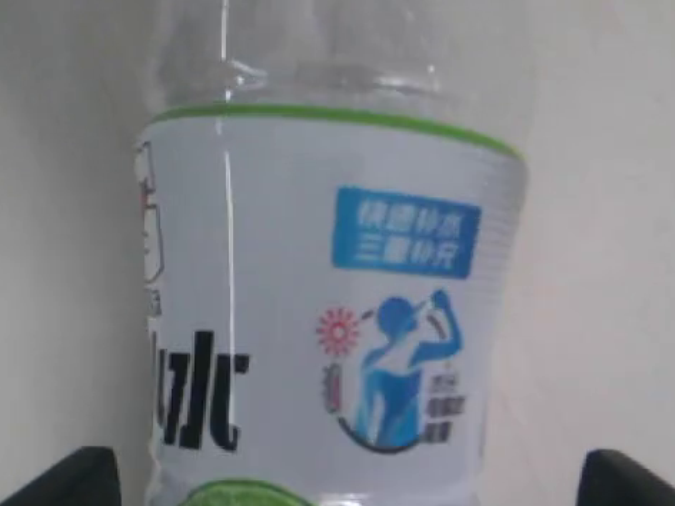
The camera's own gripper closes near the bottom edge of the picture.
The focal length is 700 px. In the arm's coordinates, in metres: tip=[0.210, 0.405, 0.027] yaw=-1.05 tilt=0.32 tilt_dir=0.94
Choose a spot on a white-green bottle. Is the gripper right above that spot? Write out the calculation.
White-green bottle: pixel (322, 346)
Going straight down, the gripper lands at: (345, 491)
Gap right in the image ≈ -0.002 m
Gap up in the image ≈ 0.027 m
Image right, in the arm's axes = (cos(yaw), sin(yaw)) = (cos(-1.05), sin(-1.05)) = (0.498, -0.867)
Image up, in the arm's axes = (-sin(yaw), cos(yaw)) = (0.867, 0.498)
Move = gap right × image right + gap up × image up = -0.002 × (0.498, -0.867) + 0.027 × (0.867, 0.498) = (0.022, 0.015) m
Target = tip + move = (0.210, 0.405) + (0.022, 0.015) = (0.232, 0.420) m
Length of the move = √(0.022² + 0.015²) = 0.027 m
Lined up (within 0.02 m)? 0.027 ≥ 0.02, so no
